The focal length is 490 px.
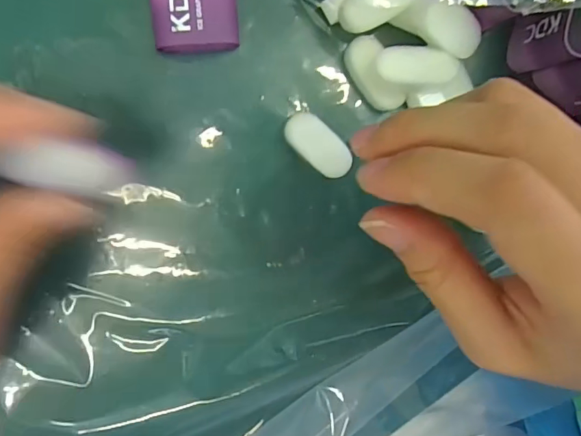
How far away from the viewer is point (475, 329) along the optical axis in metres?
0.150

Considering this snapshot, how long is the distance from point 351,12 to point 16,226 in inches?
5.62

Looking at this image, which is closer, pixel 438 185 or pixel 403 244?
pixel 438 185

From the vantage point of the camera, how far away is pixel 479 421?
10.94 inches

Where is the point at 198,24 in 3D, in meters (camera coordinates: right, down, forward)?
(-0.037, -0.077, 0.195)

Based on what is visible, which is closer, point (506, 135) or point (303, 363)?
point (506, 135)

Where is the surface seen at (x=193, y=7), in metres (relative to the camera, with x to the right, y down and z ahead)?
(-0.039, -0.084, 0.194)

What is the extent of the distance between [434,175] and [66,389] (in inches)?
7.57

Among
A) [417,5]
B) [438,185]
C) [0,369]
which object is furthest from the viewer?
[0,369]

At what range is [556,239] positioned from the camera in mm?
116

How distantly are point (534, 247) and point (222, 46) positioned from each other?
146 millimetres

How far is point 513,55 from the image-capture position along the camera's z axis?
0.221m

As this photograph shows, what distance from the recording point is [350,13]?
193 millimetres

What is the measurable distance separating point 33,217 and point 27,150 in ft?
0.064

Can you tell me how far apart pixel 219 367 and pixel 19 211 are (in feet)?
0.374

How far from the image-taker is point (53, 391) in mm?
222

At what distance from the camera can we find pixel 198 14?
195 millimetres

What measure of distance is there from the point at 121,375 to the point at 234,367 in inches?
2.04

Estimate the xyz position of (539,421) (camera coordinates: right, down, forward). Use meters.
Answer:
(0.130, 0.106, 0.260)

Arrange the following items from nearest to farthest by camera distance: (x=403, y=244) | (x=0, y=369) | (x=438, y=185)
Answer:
(x=438, y=185) < (x=403, y=244) < (x=0, y=369)

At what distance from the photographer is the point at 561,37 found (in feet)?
0.618

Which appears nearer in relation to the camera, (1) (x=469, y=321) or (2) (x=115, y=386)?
(1) (x=469, y=321)

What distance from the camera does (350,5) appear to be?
19.2 centimetres
